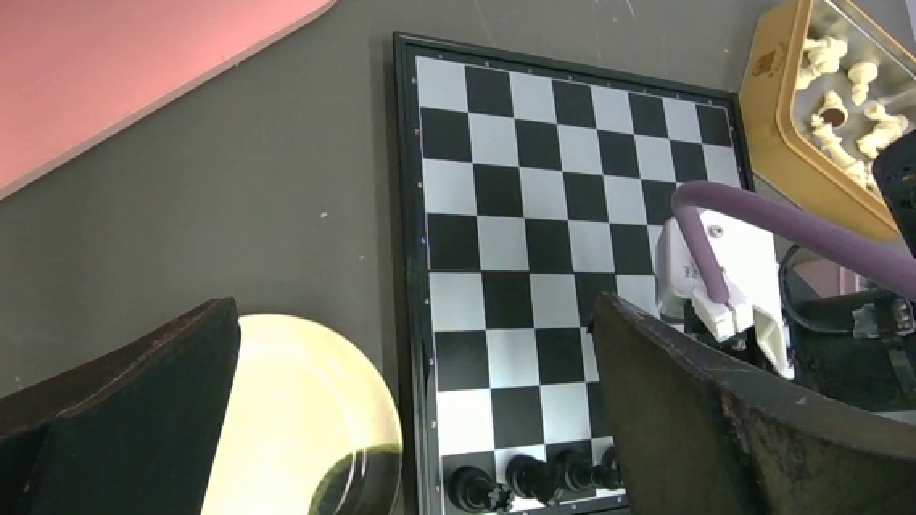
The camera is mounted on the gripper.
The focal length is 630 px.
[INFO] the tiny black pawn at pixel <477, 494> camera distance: 0.348 m.
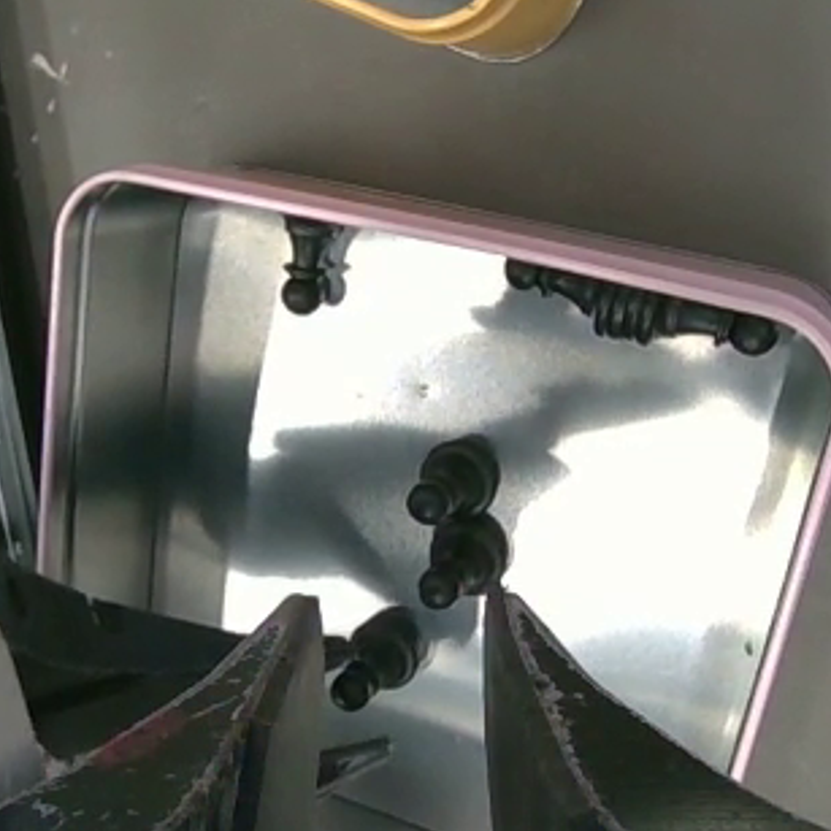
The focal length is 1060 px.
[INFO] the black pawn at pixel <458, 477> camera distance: 0.275 m.
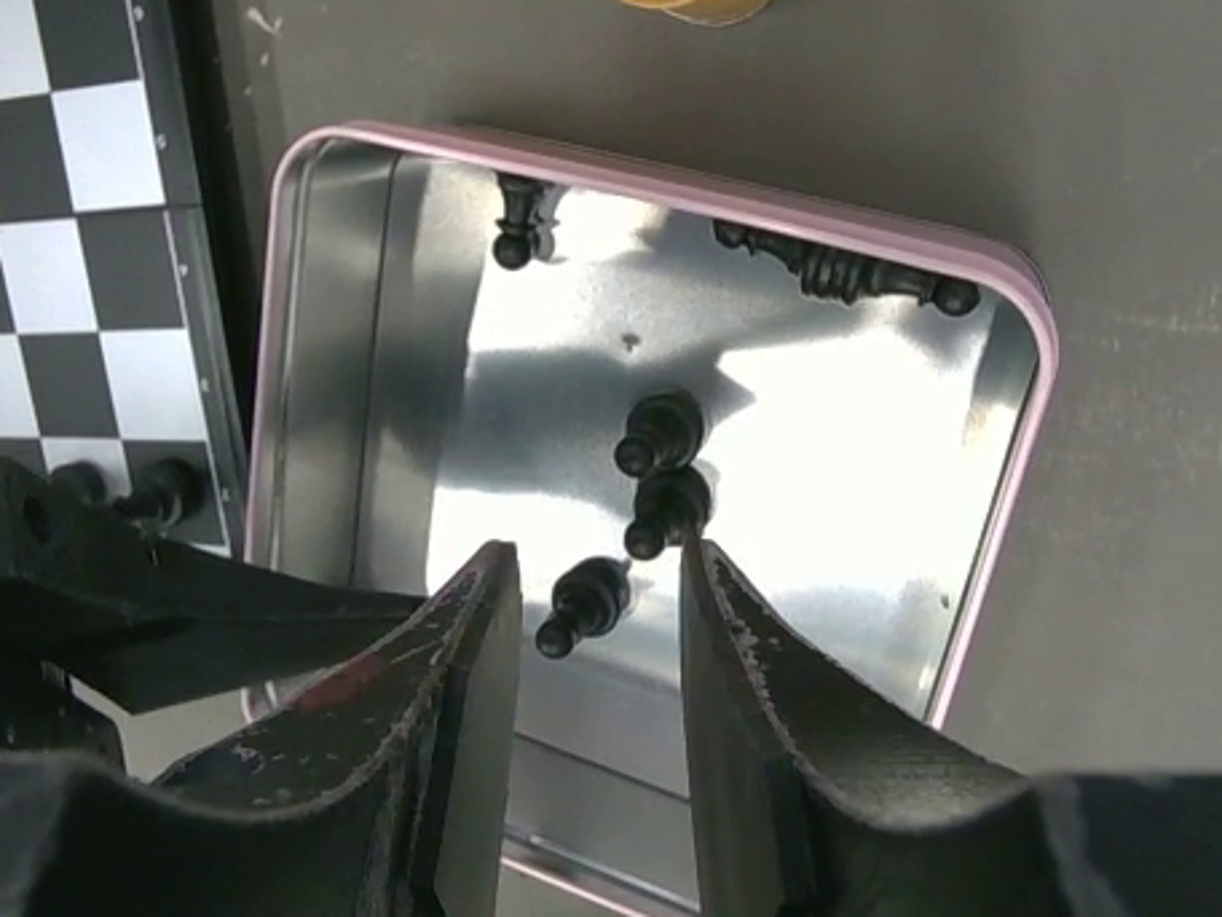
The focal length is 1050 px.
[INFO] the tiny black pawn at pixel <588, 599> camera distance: 0.296 m.
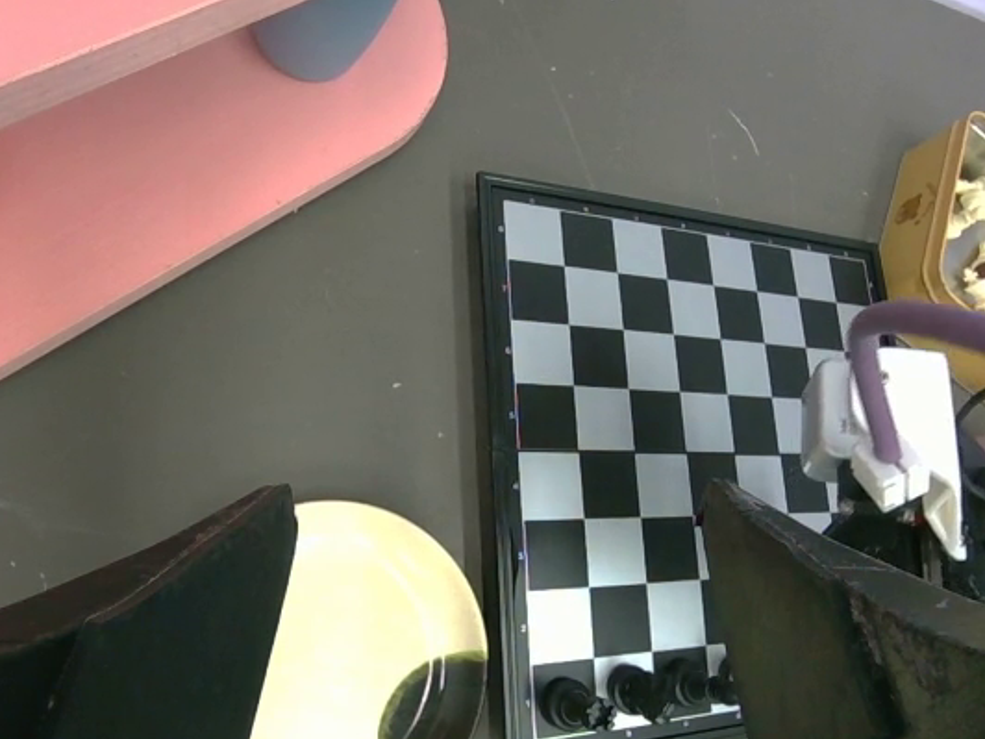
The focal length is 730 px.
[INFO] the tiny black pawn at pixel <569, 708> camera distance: 0.346 m.
